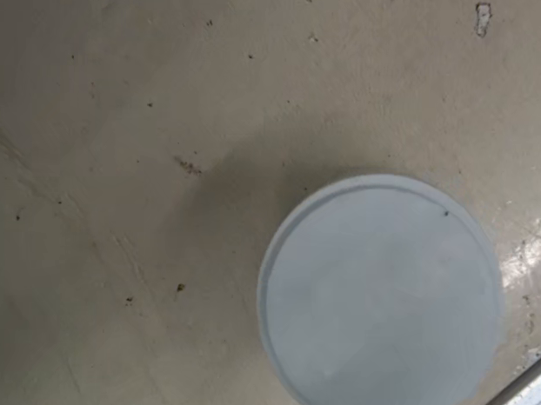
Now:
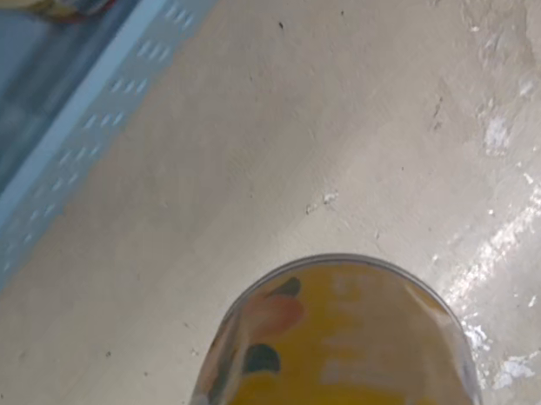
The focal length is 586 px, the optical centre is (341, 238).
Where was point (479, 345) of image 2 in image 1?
out of view
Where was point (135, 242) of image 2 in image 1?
out of view
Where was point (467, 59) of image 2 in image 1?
out of view
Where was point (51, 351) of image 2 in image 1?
[143, 6]
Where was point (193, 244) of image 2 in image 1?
out of view
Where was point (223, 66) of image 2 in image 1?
out of view
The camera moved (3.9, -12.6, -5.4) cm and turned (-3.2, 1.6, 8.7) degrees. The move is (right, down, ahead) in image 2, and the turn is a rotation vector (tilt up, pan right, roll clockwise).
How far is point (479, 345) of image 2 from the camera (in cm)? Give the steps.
Same point in image 1: out of view, so can't triangulate
Estimated depth ≈ 26.6 cm
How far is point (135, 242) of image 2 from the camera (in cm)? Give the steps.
Same point in image 1: out of view, so can't triangulate
Estimated depth ≈ 25.3 cm
